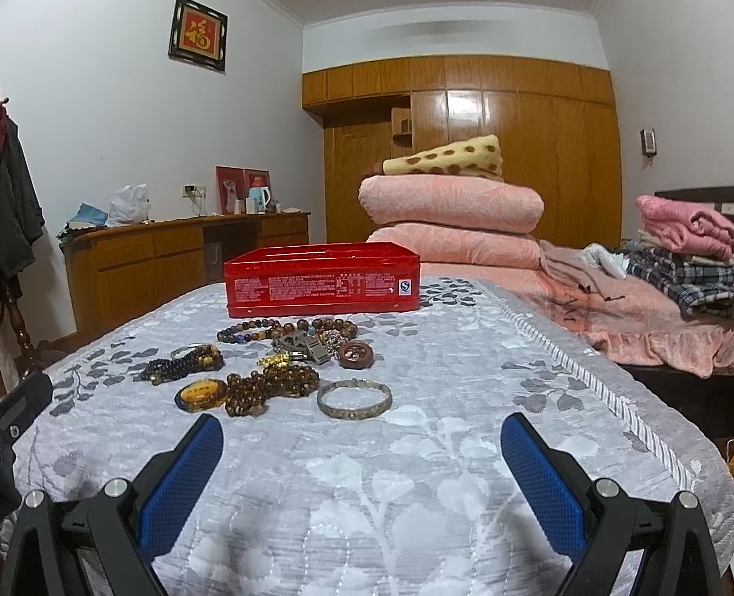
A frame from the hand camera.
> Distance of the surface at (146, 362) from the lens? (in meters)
0.268
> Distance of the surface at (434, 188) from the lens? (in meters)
1.094
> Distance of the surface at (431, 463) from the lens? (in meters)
0.146
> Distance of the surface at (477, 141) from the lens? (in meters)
1.101
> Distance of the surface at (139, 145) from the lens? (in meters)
1.742
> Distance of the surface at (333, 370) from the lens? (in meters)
0.262
